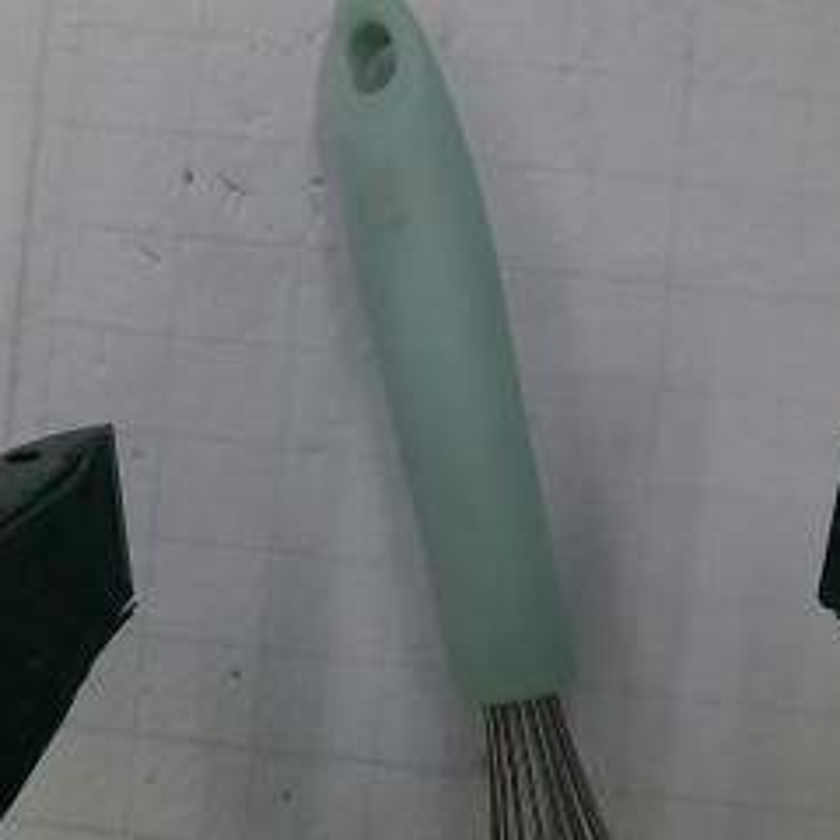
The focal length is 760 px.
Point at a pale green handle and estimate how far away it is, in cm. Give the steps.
Location: (421, 250)
Endpoints: (378, 362), (508, 333)
Size in pixels = sqrt((508 - 378)**2 + (362 - 333)**2) = 133 px
Real size ~ 2.3 cm
Depth = focal length * real size / size in pixels = 760 * 2.3 / 133 = 13.1 cm
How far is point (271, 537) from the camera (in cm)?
14.9
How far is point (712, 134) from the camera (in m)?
0.146
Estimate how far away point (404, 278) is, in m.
0.127
